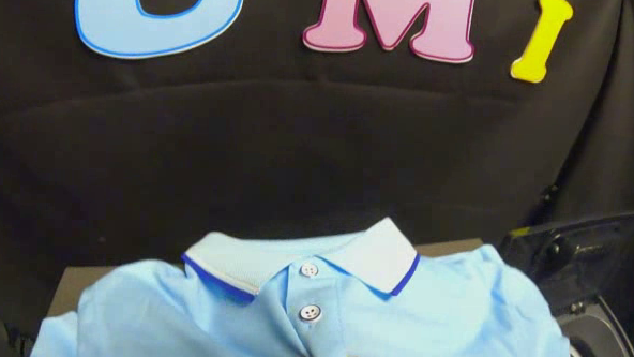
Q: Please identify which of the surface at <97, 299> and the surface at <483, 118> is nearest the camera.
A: the surface at <97, 299>
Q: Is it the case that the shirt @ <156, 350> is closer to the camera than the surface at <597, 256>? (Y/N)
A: Y
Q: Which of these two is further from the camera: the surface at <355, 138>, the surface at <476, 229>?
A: the surface at <476, 229>
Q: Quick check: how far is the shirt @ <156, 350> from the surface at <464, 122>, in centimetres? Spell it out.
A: eighty-one centimetres
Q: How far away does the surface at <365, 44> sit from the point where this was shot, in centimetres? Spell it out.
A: sixty-one centimetres
